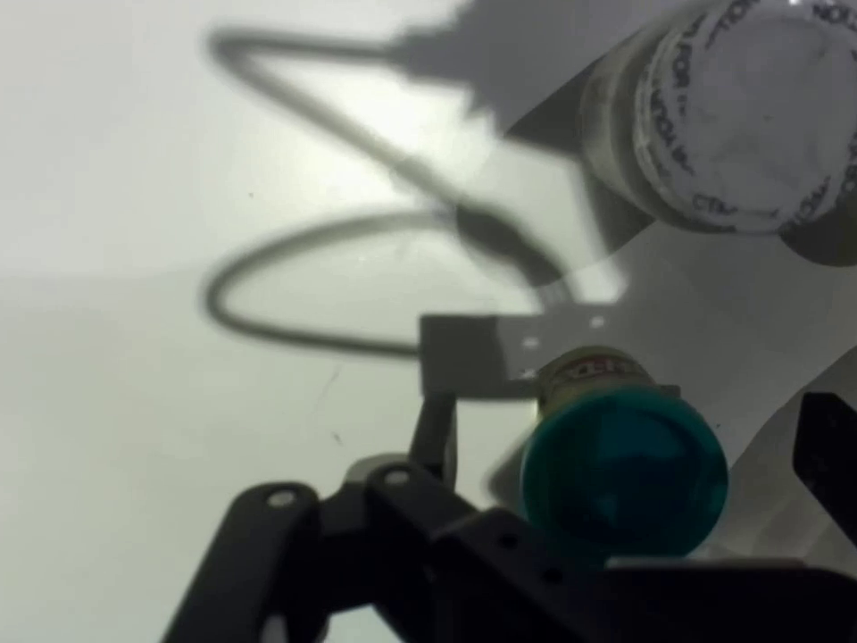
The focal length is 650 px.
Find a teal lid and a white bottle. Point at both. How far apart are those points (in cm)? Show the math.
Teal lid: pixel (623, 470), depth ≈ 16.3 cm
White bottle: pixel (763, 115), depth ≈ 10.8 cm
Offset across the image ≈ 7.2 cm
Depth offset = 16.3 - 10.8 = 5.5 cm
Straight-line distance = sqrt(offset across the image^2 + depth offset^2) = sqrt(7.2^2 + 5.5^2) = 9.1 cm
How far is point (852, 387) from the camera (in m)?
0.215
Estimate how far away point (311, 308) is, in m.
0.206
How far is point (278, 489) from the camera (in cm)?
10.8
